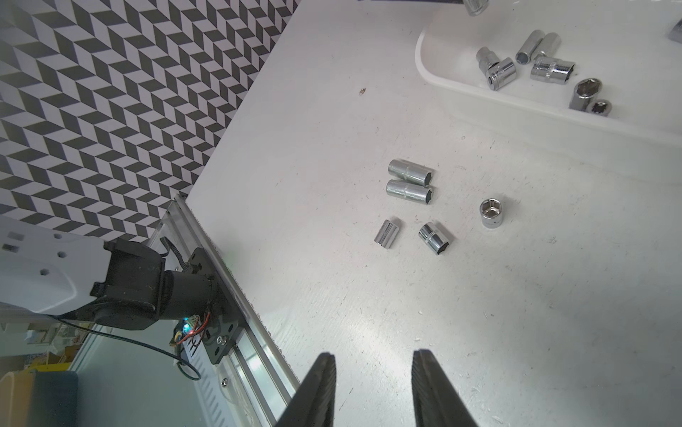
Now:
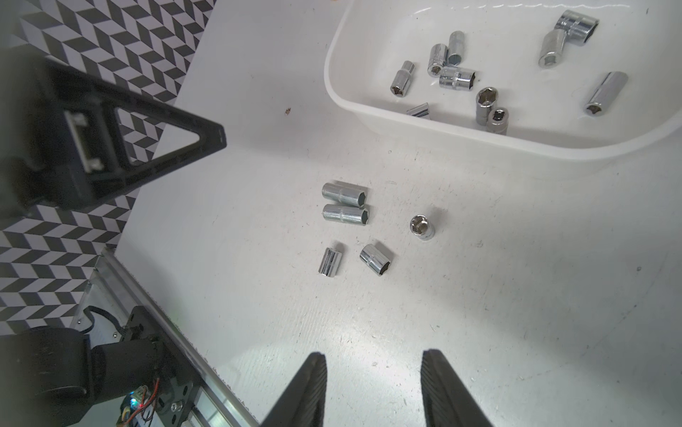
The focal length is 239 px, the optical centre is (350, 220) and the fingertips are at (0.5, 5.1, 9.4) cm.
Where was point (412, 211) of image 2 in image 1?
[479, 198]
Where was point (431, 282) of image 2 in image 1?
[491, 270]
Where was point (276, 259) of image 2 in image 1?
[332, 225]
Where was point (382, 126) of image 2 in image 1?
[463, 107]
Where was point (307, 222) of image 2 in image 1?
[367, 195]
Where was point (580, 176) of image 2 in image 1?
out of view
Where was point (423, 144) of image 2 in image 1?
[504, 131]
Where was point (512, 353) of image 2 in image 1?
[576, 358]
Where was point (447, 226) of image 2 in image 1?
[517, 218]
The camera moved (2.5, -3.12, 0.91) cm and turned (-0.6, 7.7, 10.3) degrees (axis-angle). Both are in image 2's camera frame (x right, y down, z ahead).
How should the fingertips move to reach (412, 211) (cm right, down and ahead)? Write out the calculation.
In image 1: (479, 198)
Lens distortion: small
With the camera's turn undone = (479, 198) rotated by (0.6, -7.7, -10.3) degrees = (435, 178)
Shift in y = 178 - 211 = -33 px
Pixels from centre = 178 - 220 = -42 px
Depth = (focal length × move down - pixels from centre × move ahead) / shift = (239 × (-3.12) - (-42) × 0.91) / (-33) = (-745.68 - (-38.22)) / (-33) = -707.46 / (-33) = 21.4 cm
Right of the camera = (x - centre x) × depth / focal length = (412 - 350) × 21.4 / 239 = 5.6 cm
Down from the camera = (y - centre y) × depth / focal length = (211 - 220) × 21.4 / 239 = -0.8 cm
Offset = (right, down, depth) - fingertips = (5.6, -0.8, 21.4) - (0.5, 5.1, 9.4) = (5.1, -5.9, 12.0) cm
Is that point where the fingertips would close? no
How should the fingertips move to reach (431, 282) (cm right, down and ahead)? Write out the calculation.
In image 1: (491, 270)
Lens distortion: small
With the camera's turn undone = (491, 270) rotated by (0.6, -7.7, -10.3) degrees = (456, 243)
Shift in y = 243 - 282 = -39 px
Pixels from centre = 243 - 220 = 23 px
Depth = (focal length × move down - pixels from centre × move ahead) / shift = (239 × (-3.12) - 23 × 0.91) / (-39) = (-745.68 - 20.93) / (-39) = -766.61 / (-39) = 19.7 cm
Right of the camera ≈ 6.6 cm
Down from the camera ≈ 4.8 cm
Offset = (right, down, depth) - fingertips = (6.6, 4.8, 19.7) - (0.5, 5.1, 9.4) = (6.1, -0.3, 10.3) cm
Is that point where the fingertips would close? no
